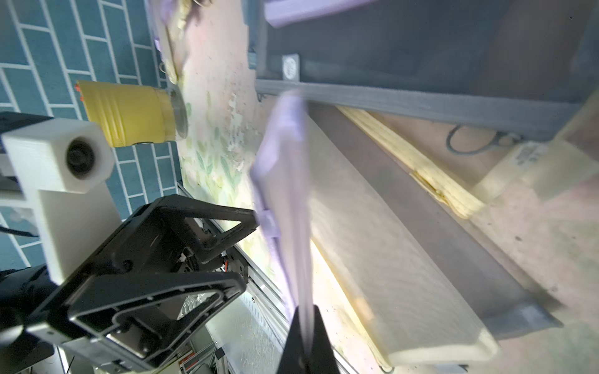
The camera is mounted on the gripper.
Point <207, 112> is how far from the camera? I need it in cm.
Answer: 38.3 centimeters.
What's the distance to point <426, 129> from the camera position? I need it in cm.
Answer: 14.0 centimeters.
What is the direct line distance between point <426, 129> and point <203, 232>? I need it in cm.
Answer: 18.6 centimeters.
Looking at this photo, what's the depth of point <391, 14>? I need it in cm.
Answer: 11.4 centimeters.
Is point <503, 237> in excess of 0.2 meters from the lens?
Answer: No.
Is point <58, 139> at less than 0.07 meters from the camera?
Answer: No.
